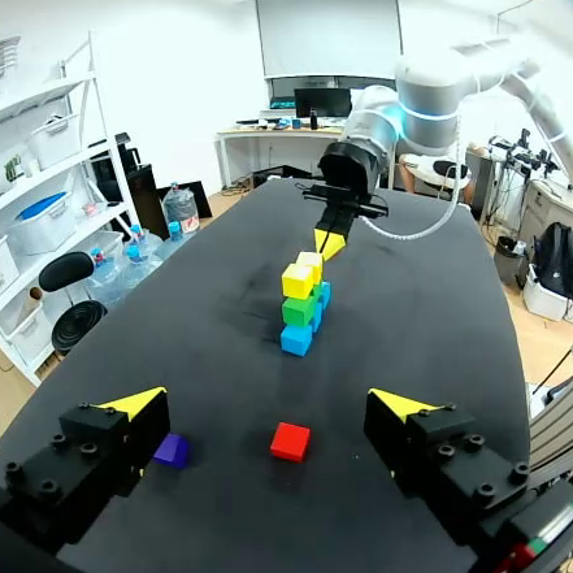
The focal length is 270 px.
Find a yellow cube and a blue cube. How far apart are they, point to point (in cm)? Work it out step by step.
Yellow cube: pixel (298, 277), depth ≈ 32.2 cm
Blue cube: pixel (295, 339), depth ≈ 32.6 cm
Gap across the image ≈ 7.5 cm
Depth gap = 32.6 - 32.2 = 0.4 cm
Distance = √(gap across the image² + depth gap²) = √(7.5² + 0.4²) = 7.5 cm
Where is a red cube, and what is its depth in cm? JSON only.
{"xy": [289, 443], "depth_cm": 22.8}
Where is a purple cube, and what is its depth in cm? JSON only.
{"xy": [170, 452], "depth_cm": 22.5}
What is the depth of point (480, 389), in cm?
25.6
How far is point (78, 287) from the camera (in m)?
1.234
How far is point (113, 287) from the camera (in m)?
1.216
